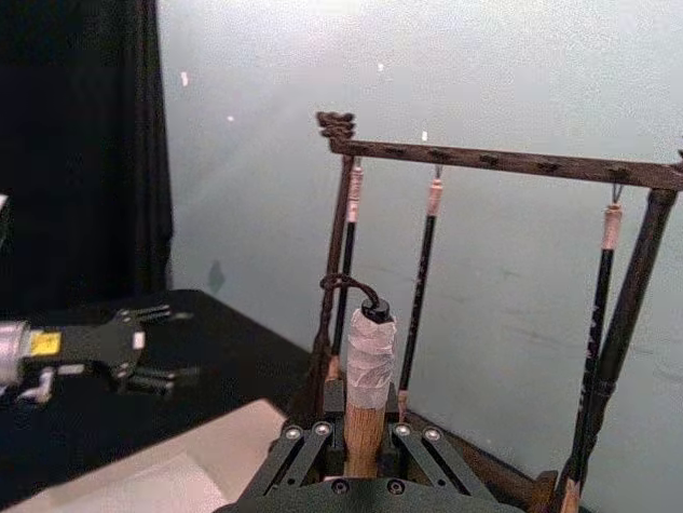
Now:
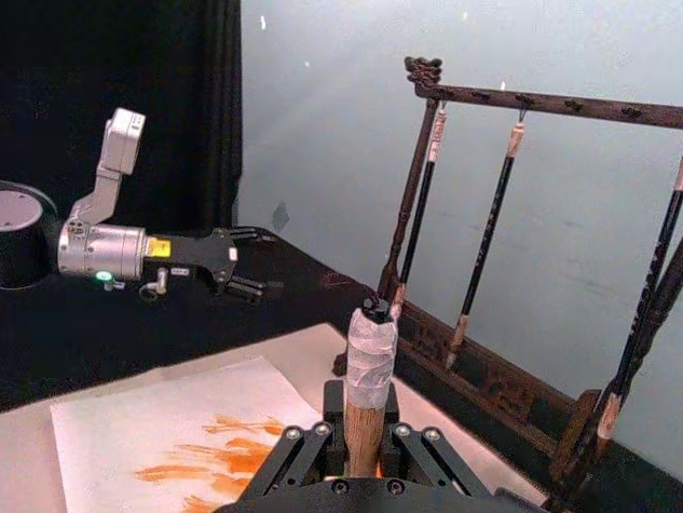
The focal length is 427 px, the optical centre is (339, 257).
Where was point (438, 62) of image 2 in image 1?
[350, 116]
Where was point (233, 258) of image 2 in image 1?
[139, 346]
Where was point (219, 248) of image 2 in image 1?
[121, 336]
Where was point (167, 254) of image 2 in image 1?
[54, 350]
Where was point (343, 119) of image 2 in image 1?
[270, 174]
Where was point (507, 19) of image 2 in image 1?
[421, 70]
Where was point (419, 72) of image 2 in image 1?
[332, 128]
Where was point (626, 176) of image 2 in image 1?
[555, 222]
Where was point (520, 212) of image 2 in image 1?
[456, 263]
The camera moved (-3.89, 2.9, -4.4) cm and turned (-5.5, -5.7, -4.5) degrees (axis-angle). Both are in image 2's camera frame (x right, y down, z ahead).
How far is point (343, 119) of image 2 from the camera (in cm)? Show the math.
In image 1: (270, 174)
Lens distortion: small
Without the rotation = (270, 174) rotated by (5.5, 5.7, 4.5) degrees = (320, 128)
Parallax in x = 320 - 343 = -23 px
Pixels from centre = 320 - 339 = -19 px
Depth = (focal length × move right - pixels from centre × move ahead) / parallax = (427 × (-3.89) - (-19) × (-4.4)) / (-23) = (-1661.03 - 83.6) / (-23) = -1744.63 / (-23) = 75.9 cm
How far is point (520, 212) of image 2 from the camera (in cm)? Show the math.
In image 1: (456, 263)
Lens distortion: small
Without the rotation = (456, 263) rotated by (5.5, 5.7, 4.5) degrees = (504, 233)
Parallax in y = 233 - 212 = 21 px
Pixels from centre = 233 - 257 = -24 px
Depth = (focal length × move down - pixels from centre × move ahead) / parallax = (427 × 2.9 - (-24) × (-4.4)) / 21 = (1238.3 - 105.6) / 21 = 1132.7 / 21 = 53.9 cm
